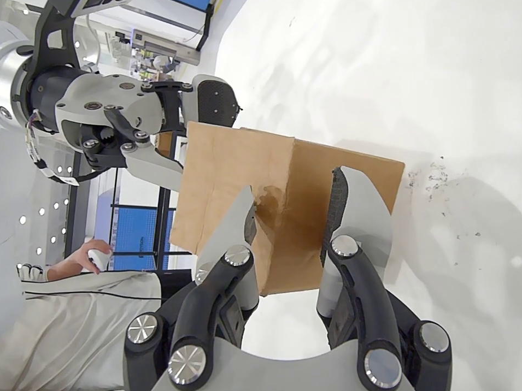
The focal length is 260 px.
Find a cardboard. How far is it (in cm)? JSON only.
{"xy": [218, 178], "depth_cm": 15.4}
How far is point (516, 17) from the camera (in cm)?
11.2
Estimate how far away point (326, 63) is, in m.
0.252
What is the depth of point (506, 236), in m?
0.111
